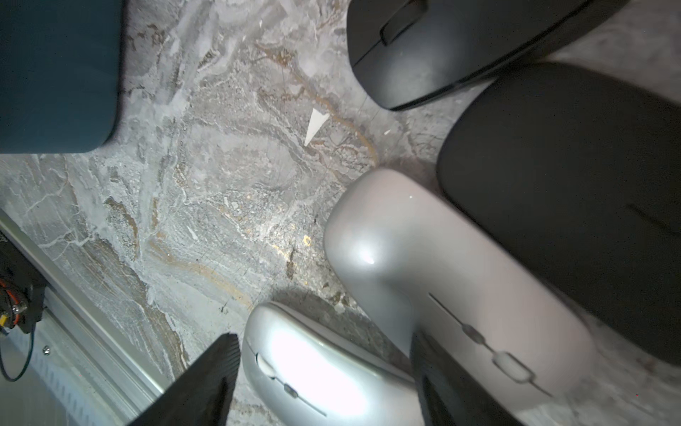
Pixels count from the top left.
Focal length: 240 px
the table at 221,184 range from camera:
15.2 centimeters
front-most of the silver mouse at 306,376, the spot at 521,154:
The spot at 521,154
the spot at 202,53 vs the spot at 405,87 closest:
The spot at 405,87
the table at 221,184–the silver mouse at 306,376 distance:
11.3 centimeters
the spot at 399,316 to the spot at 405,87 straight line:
8.6 centimeters
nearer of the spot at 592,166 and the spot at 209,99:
The spot at 592,166
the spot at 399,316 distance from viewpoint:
9.9 centimeters
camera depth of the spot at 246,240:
15.0 centimeters
